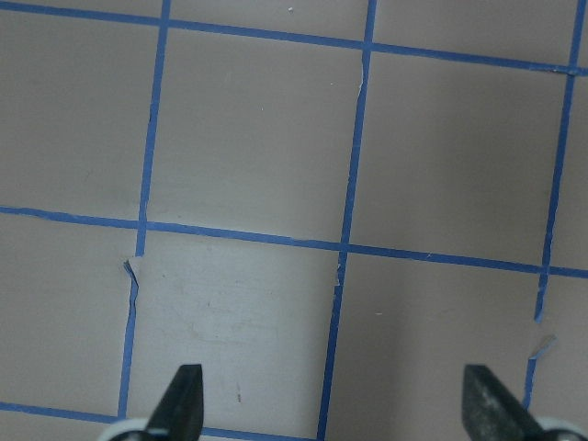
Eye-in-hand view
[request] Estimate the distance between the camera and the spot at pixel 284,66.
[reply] roughly 50 cm
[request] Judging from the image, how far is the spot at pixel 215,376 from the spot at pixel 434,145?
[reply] roughly 38 cm
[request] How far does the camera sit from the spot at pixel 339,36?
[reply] roughly 50 cm
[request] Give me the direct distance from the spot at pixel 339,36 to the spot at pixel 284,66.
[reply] roughly 7 cm
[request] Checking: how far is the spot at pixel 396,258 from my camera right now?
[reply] roughly 51 cm
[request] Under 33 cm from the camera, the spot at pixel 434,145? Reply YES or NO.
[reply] NO
